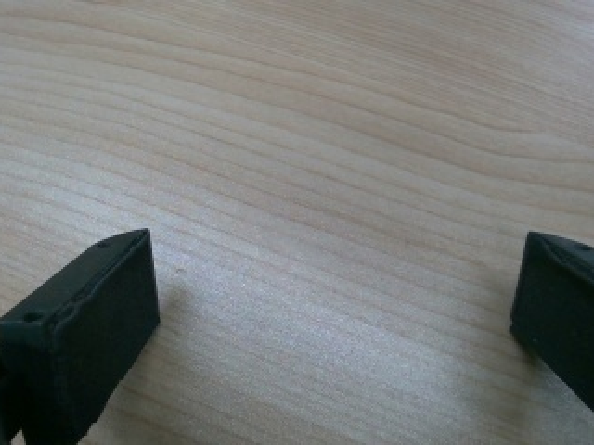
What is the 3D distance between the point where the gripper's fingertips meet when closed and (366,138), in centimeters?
3.9

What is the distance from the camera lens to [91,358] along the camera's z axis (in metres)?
0.065

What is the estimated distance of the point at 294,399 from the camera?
95 millimetres

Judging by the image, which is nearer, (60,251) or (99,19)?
(60,251)

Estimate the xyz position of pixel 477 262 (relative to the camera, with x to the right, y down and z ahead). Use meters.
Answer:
(0.049, 0.011, 0.109)

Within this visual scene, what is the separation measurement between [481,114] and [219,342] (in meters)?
0.108

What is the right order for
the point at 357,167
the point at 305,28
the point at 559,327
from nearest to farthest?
the point at 559,327, the point at 357,167, the point at 305,28

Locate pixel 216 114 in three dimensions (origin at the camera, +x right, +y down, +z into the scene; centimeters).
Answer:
(-2.6, -3.5, 13.2)

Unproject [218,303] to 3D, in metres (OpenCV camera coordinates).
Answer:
(-0.020, 0.021, 0.105)

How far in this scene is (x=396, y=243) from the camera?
0.112m

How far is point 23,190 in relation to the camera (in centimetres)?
12.0

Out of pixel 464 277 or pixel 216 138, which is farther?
pixel 216 138

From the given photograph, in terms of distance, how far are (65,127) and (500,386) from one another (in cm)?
14.6

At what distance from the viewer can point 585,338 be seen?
69mm

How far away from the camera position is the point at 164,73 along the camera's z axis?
5.48 inches

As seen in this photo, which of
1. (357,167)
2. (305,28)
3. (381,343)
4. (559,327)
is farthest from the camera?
(305,28)

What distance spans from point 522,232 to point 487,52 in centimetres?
7.1

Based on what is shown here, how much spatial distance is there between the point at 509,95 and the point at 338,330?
99 millimetres

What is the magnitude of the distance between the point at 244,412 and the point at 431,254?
6.3 centimetres

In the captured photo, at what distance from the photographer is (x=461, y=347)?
0.326 ft

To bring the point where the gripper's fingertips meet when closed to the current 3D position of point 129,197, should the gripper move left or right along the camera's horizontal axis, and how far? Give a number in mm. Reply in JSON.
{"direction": "left", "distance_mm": 59}

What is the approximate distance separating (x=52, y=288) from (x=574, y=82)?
164 millimetres

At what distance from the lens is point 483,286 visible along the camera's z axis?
0.106 metres

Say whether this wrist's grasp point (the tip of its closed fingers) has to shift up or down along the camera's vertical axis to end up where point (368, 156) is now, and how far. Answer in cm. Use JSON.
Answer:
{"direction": "up", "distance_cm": 2.7}

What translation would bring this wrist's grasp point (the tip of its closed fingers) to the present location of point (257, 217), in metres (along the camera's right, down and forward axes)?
(-0.021, -0.008, 0.003)

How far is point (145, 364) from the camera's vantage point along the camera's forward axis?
0.098m
